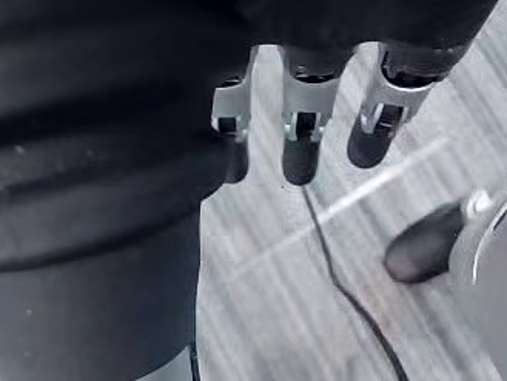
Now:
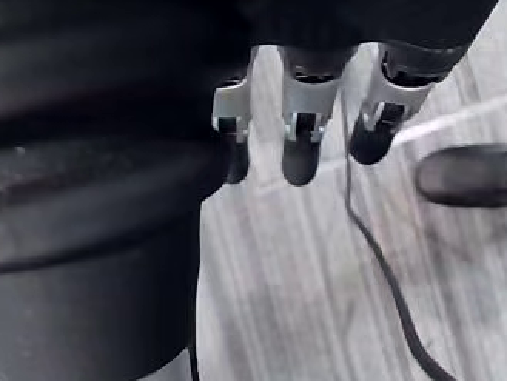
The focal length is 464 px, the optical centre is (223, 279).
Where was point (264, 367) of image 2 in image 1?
out of view
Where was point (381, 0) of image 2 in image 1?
on the gripper
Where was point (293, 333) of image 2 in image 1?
out of view
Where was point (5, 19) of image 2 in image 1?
on the gripper
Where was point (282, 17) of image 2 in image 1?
on the gripper
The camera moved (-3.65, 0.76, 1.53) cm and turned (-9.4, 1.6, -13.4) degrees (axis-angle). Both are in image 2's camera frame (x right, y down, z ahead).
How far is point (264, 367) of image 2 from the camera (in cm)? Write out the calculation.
Match in image 1: out of view, so can't triangulate
Estimated depth ≈ 63.5 cm
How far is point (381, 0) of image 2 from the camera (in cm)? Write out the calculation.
Match in image 1: it moves with the camera, so can't triangulate
Estimated depth ≈ 7.8 cm
